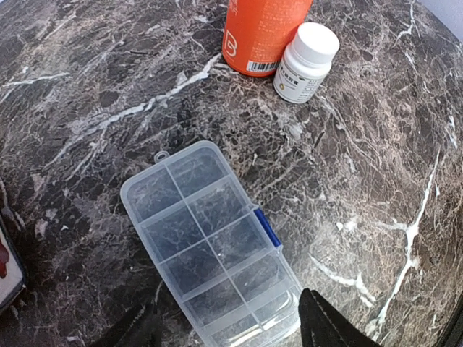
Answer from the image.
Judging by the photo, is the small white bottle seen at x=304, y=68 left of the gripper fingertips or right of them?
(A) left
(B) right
B
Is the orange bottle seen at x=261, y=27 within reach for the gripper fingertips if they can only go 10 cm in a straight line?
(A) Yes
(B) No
B
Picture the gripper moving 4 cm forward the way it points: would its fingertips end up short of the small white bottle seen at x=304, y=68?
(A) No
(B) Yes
B
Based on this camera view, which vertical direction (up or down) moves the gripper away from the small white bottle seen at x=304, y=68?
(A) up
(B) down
B
